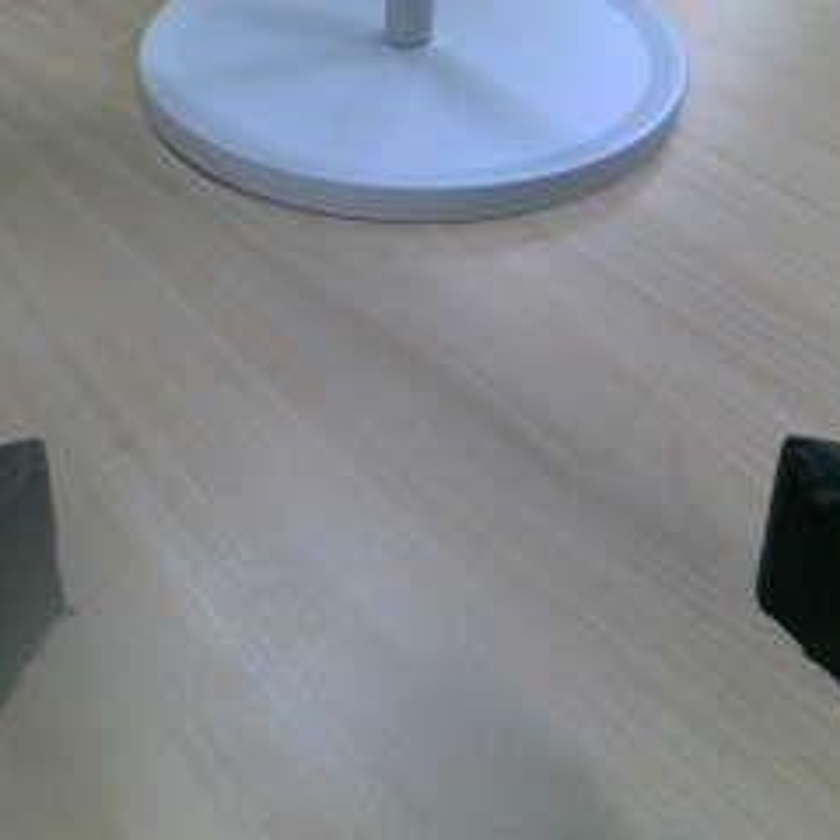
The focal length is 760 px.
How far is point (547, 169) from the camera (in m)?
0.235
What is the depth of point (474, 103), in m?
0.263
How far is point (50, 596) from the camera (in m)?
0.091
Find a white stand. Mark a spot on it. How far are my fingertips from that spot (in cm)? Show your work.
Where the fingertips would meet: pixel (398, 463), depth ≈ 11.2 cm
White stand: pixel (470, 113), depth ≈ 25.9 cm
Ahead = object depth - fingertip depth = 25.9 - 11.2 = 14.7 cm
Right of the fingertips ≈ 3.6 cm
Down from the fingertips ≈ -11.1 cm
Distance = √(ahead² + right² + down²) = √(14.7² + 3.6² + (-11.1)²) = 18.8 cm
